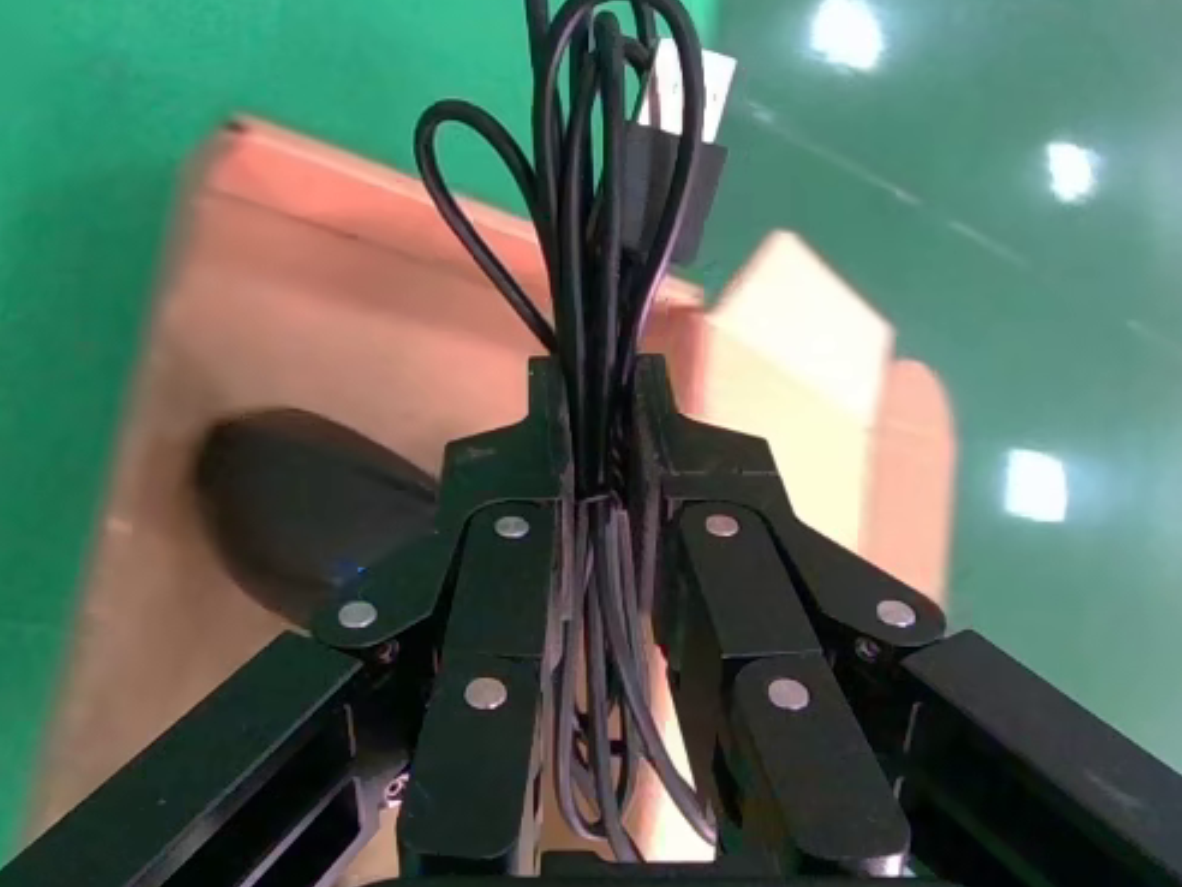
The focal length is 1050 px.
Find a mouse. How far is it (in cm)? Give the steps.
Position in the image: (315, 501)
Opposite edges: (221, 554), (372, 440)
Size in pixels = √((372 - 221)² + (554 - 440)²) = 189 px
Actual size ≈ 5.5 cm
Distance from the camera = focal length × actual size / size in pixels = 1050 × 5.5 / 189 = 30.6 cm
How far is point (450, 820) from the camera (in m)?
0.08
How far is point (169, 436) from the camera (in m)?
0.31
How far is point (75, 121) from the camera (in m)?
0.31
